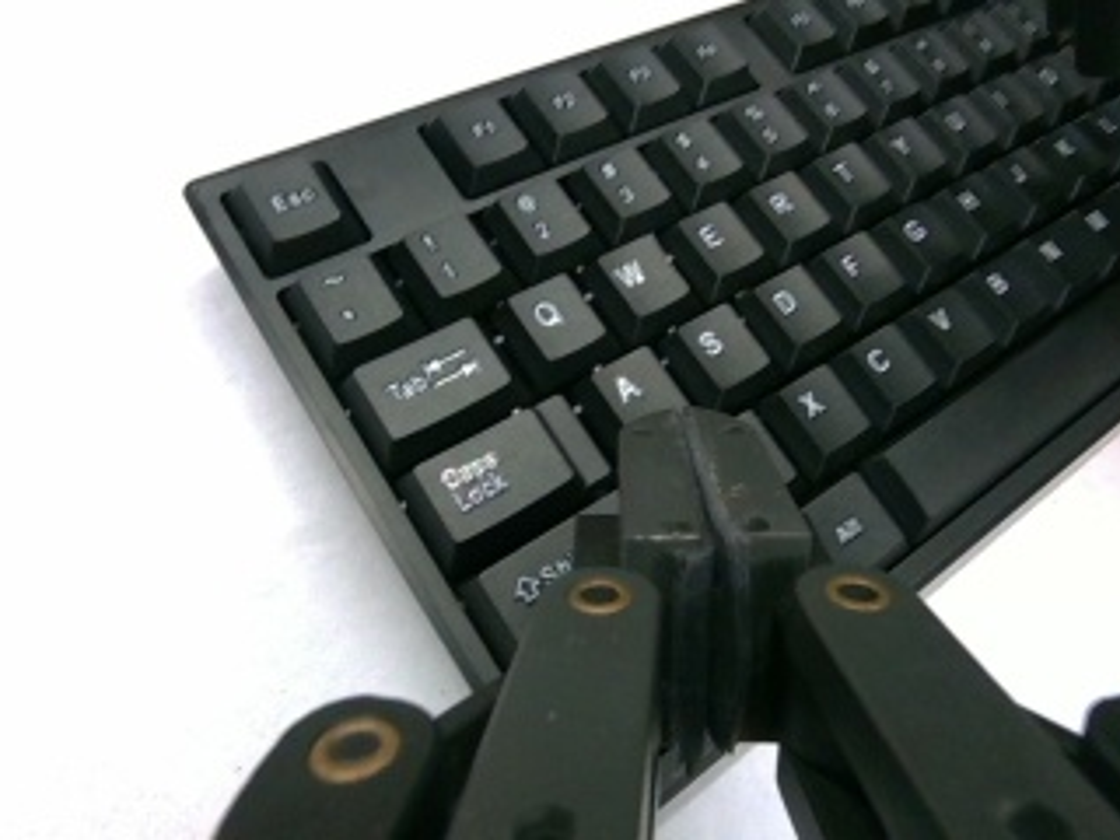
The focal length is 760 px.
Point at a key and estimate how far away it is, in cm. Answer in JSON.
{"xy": [432, 393], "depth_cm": 12.2}
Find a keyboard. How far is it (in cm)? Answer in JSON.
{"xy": [806, 218], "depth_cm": 15.3}
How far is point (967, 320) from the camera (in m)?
0.153
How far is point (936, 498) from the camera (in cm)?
13.6
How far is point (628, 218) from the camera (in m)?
0.143
